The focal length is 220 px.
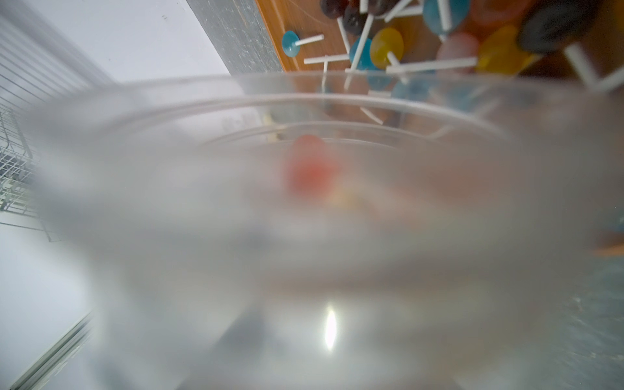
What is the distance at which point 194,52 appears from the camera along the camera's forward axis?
1.377 ft

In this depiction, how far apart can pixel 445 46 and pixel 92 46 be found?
48.4 centimetres

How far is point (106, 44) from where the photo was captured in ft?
1.113

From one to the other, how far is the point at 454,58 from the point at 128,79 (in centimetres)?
50.5

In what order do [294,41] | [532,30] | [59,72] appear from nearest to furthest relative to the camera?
[532,30] → [294,41] → [59,72]

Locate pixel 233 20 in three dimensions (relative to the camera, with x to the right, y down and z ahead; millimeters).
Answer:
(-91, -181, 246)

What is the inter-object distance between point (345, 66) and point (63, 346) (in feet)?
3.194

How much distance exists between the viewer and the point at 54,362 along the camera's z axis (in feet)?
1.927

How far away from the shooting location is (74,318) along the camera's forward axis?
609 millimetres

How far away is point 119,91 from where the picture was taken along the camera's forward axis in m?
0.348

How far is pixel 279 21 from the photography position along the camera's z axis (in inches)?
6.57

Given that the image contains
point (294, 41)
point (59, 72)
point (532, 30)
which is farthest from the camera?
point (59, 72)

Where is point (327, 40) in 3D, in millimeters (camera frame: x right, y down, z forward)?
(8, -92, 141)

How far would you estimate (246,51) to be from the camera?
28.3 centimetres

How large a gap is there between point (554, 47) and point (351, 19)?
0.075m

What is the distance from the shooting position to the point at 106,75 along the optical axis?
0.363 meters

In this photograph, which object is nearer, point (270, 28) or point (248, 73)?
point (270, 28)

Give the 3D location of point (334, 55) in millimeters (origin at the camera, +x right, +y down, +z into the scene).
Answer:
(13, -86, 147)

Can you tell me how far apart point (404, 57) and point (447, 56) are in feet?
0.076

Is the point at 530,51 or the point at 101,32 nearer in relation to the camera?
the point at 530,51

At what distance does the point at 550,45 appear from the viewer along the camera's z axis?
6.3cm

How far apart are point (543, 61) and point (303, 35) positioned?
13.6 cm
